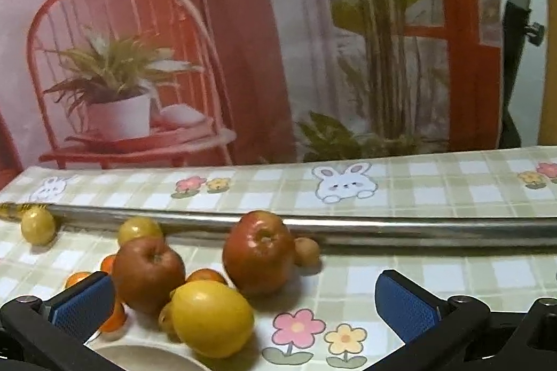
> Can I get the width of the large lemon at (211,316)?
about 6.2 centimeters
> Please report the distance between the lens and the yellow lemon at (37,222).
about 46.8 centimeters
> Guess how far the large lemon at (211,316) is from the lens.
about 27.8 centimeters
